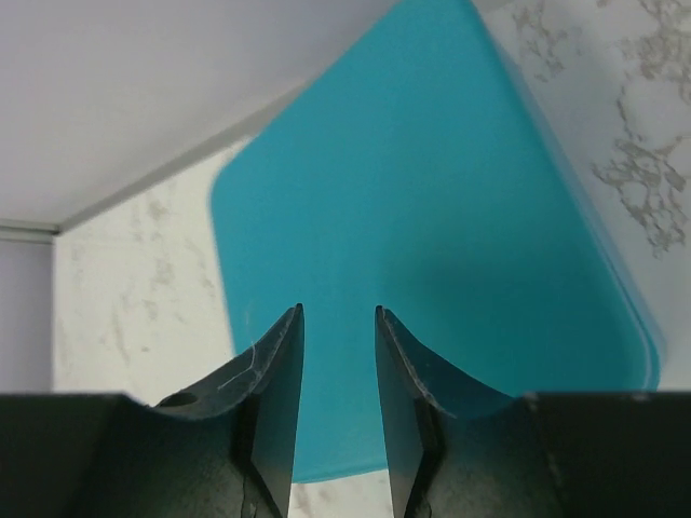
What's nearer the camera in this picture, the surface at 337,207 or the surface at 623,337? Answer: The surface at 623,337.
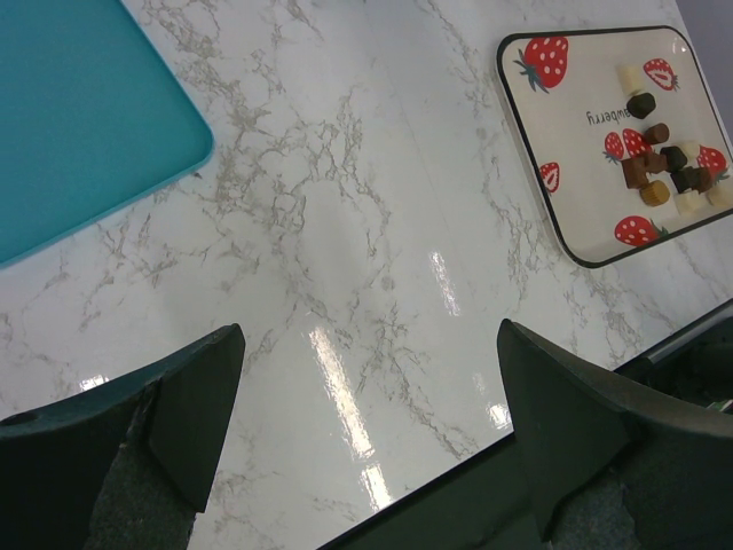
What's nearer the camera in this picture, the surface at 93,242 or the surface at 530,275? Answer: The surface at 93,242.
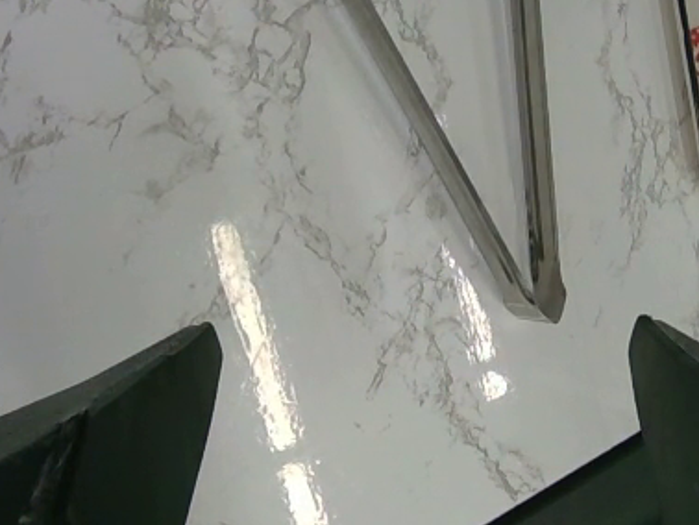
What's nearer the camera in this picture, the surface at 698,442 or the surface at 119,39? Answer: The surface at 698,442.
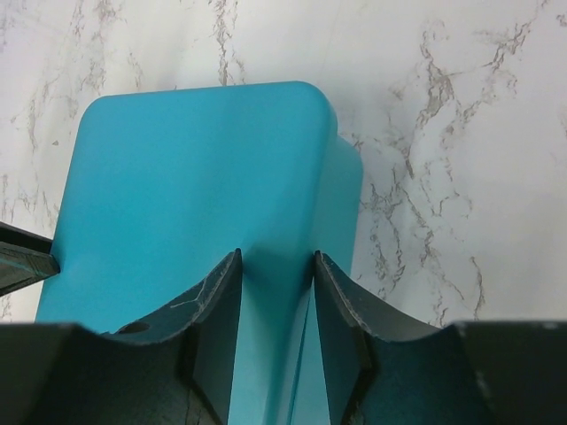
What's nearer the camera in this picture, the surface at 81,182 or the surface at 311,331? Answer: The surface at 311,331.
